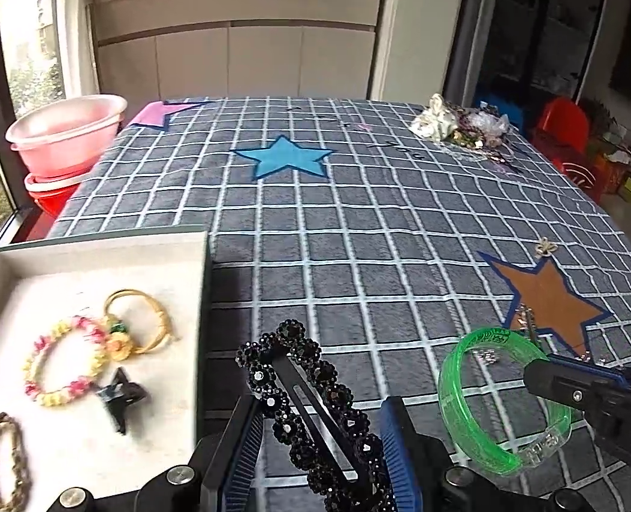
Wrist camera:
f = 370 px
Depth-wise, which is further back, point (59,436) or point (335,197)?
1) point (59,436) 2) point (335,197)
2)
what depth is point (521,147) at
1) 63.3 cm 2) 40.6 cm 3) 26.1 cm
1)
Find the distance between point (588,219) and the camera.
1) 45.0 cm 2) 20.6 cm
1)
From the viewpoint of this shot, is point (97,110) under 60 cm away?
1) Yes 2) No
2)
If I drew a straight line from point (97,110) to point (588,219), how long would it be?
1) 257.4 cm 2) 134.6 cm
2)
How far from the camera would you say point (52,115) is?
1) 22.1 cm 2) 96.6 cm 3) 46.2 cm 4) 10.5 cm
2)
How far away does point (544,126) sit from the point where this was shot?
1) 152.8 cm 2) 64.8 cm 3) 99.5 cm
1)
